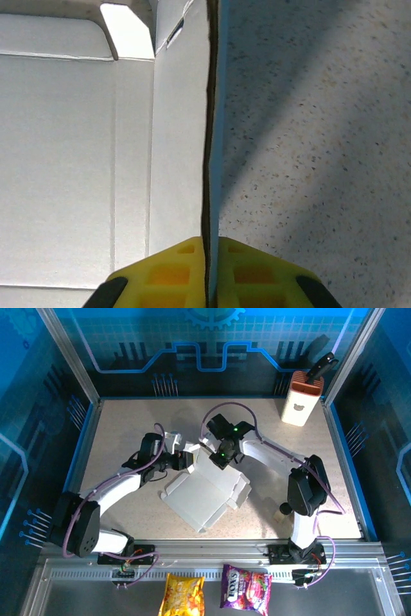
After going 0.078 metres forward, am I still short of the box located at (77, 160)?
yes
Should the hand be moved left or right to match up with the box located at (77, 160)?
left
